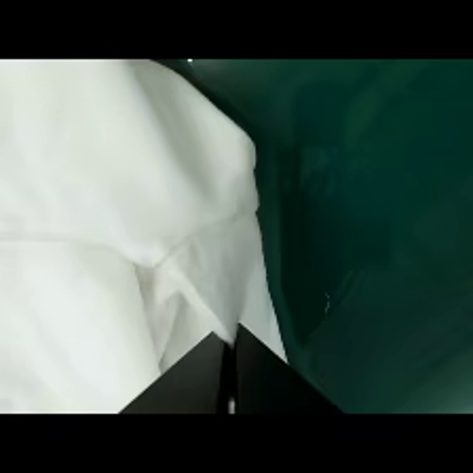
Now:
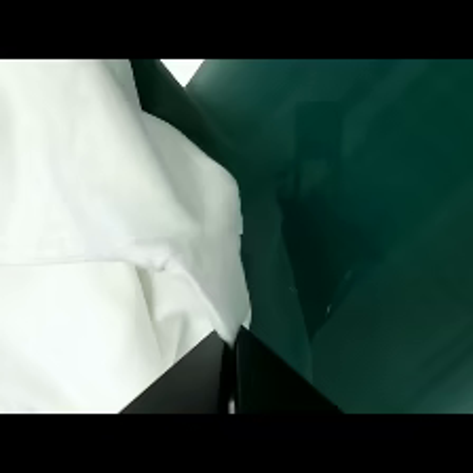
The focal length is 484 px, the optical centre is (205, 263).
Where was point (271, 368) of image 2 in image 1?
on the gripper
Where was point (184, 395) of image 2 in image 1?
on the gripper
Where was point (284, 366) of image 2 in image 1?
on the gripper
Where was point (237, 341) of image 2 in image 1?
on the gripper
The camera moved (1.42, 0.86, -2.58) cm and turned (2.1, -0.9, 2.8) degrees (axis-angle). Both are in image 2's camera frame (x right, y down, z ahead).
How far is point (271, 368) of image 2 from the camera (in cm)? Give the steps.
Same point in image 1: it moves with the camera, so can't triangulate
Depth ≈ 12.7 cm
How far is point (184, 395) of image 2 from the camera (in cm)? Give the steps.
Same point in image 1: it moves with the camera, so can't triangulate
Depth ≈ 11.2 cm
